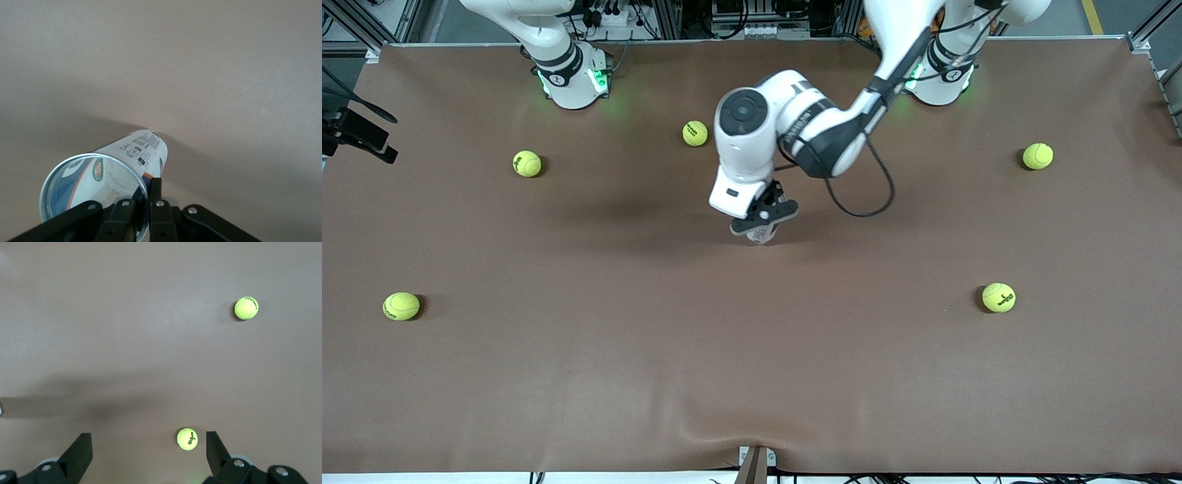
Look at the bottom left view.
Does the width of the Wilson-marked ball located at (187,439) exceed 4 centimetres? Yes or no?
yes
